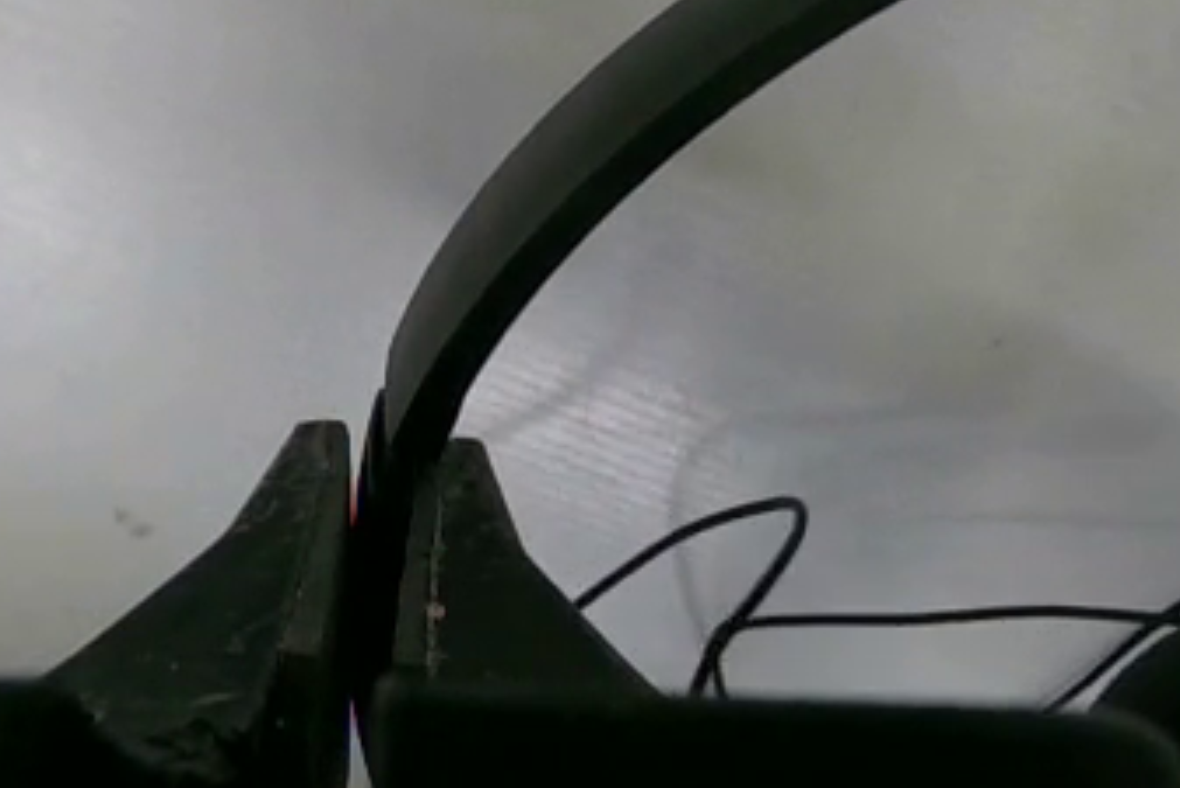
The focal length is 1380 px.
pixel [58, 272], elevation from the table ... 0 inches
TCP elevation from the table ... 5 inches
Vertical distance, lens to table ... 10 inches
